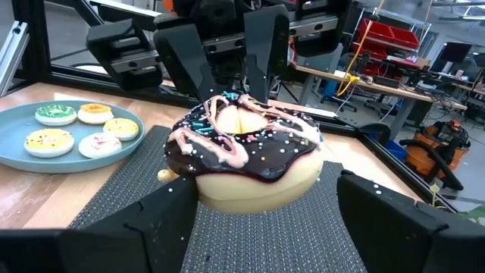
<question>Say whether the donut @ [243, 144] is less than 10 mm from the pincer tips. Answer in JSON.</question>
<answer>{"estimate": false}</answer>
